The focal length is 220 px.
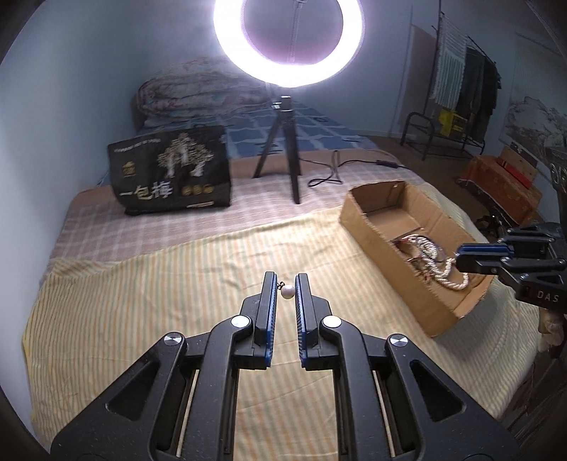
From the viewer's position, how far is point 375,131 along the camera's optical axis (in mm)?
1948

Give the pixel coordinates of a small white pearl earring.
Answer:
(288, 292)

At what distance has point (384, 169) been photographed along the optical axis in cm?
56.8

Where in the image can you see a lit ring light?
(289, 43)

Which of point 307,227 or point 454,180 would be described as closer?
point 307,227

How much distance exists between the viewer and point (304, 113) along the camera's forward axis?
1.11m

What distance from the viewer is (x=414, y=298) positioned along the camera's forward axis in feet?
0.77

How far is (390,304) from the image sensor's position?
0.840ft

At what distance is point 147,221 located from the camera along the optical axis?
349mm

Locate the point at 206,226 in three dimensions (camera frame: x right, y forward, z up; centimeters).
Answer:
(-13.0, 35.2, -0.5)

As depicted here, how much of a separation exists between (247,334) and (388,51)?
228.3cm

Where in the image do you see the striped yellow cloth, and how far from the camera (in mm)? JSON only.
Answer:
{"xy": [142, 284], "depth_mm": 251}

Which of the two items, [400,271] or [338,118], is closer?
[400,271]

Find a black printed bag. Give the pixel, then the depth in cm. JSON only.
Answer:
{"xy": [172, 176], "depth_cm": 33.9}

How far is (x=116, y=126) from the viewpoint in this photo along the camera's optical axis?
24.27 inches

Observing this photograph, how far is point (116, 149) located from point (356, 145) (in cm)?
74.4

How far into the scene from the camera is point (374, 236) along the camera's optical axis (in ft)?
0.93

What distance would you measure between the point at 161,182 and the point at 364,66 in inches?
76.46

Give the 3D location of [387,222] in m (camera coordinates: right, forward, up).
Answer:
(0.195, 0.378, 0.002)

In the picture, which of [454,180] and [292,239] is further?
[454,180]

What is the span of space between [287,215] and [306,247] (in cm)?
8.3
